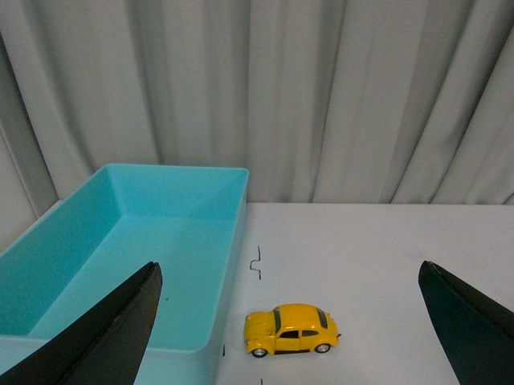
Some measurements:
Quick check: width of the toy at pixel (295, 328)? That'd be about 5.0 centimeters.
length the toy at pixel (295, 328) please About 10.1 centimeters, I think.
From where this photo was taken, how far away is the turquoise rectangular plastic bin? I'd say 48.4 centimeters.
